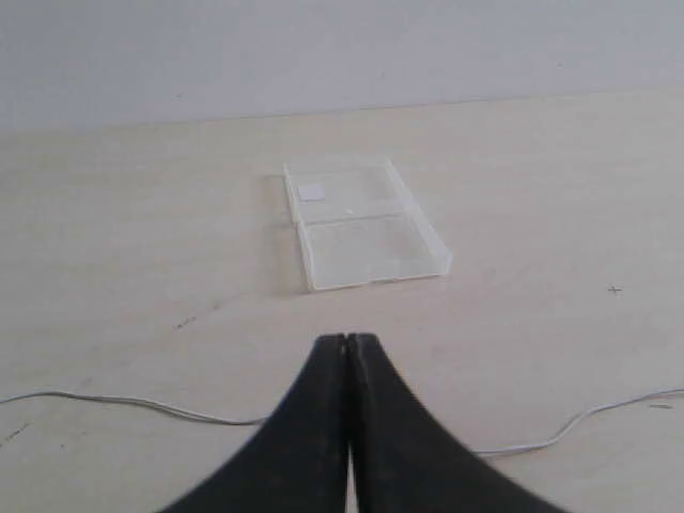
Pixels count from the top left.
viewer distance to pixel <381, 477> - 7 centimeters
pixel <251, 197> depth value - 51 centimeters
viewer distance to pixel <404, 230> - 46 centimeters
farther of pixel <595, 480> and pixel <31, 198> - pixel <31, 198>
